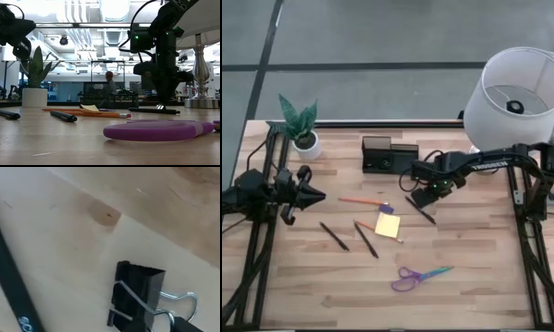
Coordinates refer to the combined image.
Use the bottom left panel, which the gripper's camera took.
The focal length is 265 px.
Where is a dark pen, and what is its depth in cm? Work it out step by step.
Pixel: (9, 295)
Edge pixels: (1, 286), (21, 277)
Apparent span = √((21 - 1)² + (286 - 277)²) = 22 px
Physical span ≈ 1.0 cm
Distance = focal length × physical span / apparent span = 265 × 1.0 / 22 = 12.0 cm
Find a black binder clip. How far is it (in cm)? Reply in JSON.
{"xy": [139, 294], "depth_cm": 11.5}
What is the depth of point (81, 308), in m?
0.130
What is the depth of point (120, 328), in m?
0.124
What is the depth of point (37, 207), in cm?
11.5
